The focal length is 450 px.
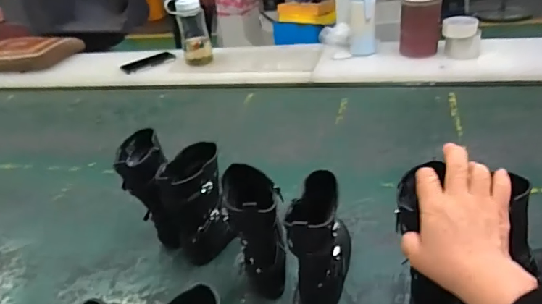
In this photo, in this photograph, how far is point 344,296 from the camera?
24.31 inches

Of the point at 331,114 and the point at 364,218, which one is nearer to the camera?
the point at 364,218

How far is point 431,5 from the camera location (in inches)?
47.24

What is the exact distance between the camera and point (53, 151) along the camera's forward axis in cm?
106.1

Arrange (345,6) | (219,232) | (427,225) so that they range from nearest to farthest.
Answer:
(427,225)
(219,232)
(345,6)

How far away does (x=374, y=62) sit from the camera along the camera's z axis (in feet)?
4.092

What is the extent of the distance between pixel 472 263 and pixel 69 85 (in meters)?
1.432

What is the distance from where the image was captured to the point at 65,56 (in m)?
1.599

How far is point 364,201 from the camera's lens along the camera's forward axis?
30.90 inches

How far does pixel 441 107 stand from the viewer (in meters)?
1.052

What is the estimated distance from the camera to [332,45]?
1.373 metres

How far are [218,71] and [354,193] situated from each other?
2.309 ft

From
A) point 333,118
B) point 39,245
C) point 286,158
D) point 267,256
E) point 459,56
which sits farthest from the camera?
point 459,56

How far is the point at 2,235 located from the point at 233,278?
1.530 ft

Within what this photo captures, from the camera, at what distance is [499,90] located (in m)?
1.104

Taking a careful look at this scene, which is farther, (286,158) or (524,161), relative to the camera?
(286,158)

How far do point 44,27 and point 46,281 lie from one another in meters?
1.835

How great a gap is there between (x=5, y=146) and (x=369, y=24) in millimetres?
994

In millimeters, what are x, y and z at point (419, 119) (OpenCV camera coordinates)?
(332, -74, 1001)

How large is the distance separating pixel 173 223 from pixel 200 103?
648 millimetres

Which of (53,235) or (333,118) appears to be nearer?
(53,235)

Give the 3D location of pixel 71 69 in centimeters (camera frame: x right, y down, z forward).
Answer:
(-66.9, -27.6, 152.3)

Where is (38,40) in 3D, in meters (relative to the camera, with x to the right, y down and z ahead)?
(-0.846, -0.408, 1.659)
